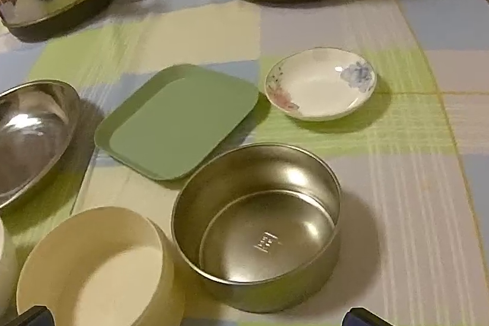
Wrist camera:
how wide would u say the steel bowl near (256, 221) is
I need it in centimeters. Leave out the unit.
11.9
How far does the steel bowl near (256, 221) lie from the point of view of this shot, in centimeters? Leave out the unit.
33.4
